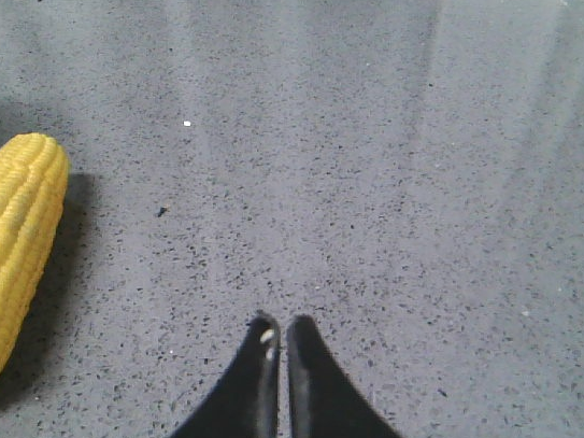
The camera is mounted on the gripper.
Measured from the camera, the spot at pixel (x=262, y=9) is 22.3 in away.
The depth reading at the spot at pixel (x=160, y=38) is 20.1 in.
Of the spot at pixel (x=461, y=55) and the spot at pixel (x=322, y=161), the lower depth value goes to the spot at pixel (x=322, y=161).
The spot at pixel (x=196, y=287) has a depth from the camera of 10.8 in.
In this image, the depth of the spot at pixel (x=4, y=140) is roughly 14.8 in.
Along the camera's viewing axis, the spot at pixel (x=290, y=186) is 13.3 in out.
